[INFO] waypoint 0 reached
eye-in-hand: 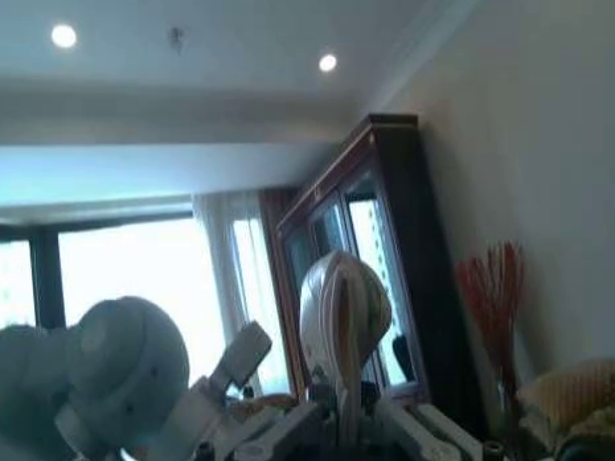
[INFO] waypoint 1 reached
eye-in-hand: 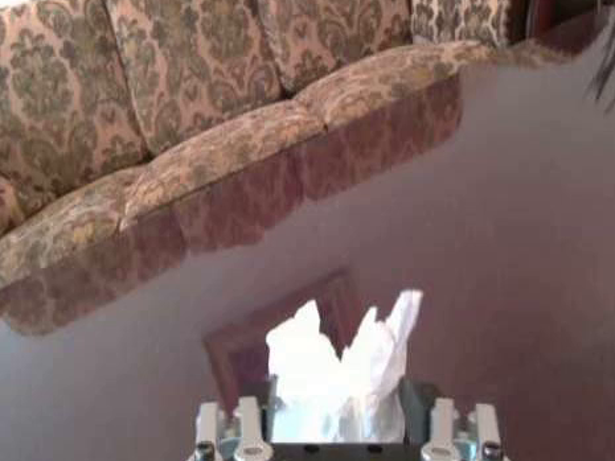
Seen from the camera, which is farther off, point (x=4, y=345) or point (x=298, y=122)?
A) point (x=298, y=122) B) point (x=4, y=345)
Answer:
A
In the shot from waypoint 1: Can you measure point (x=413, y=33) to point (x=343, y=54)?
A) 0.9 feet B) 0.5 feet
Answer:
A
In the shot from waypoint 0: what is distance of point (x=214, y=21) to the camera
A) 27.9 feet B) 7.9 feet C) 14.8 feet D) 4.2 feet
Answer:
B
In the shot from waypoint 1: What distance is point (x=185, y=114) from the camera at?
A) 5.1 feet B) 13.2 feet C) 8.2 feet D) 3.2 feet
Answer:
A
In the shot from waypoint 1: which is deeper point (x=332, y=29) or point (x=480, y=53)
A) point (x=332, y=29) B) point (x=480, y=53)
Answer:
A
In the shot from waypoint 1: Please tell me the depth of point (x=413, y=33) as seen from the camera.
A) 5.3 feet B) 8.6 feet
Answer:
A
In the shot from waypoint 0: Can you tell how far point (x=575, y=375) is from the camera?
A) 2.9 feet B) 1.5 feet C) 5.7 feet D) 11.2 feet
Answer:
C
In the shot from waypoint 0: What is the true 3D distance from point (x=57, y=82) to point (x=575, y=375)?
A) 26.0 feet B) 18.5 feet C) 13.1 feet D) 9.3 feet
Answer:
D
